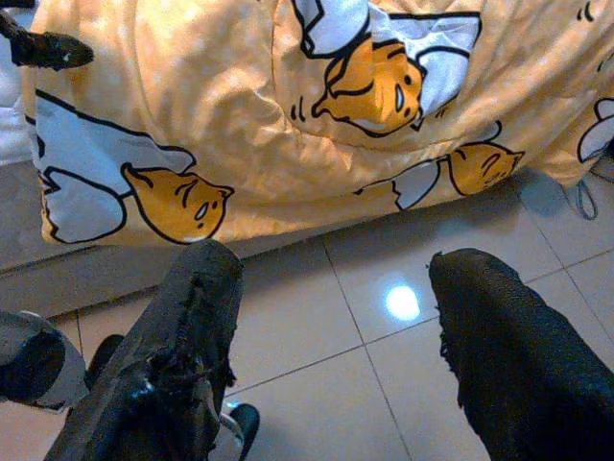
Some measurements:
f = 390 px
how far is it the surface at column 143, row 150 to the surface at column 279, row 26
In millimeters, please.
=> 192
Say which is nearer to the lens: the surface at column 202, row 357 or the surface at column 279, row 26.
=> surface at column 202, row 357
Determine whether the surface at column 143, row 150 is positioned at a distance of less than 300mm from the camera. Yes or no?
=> no
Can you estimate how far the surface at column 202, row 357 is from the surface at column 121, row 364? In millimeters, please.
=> 13
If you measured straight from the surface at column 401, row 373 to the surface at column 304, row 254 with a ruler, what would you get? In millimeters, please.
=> 321
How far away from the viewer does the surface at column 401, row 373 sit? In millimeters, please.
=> 808
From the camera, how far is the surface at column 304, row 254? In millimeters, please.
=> 874
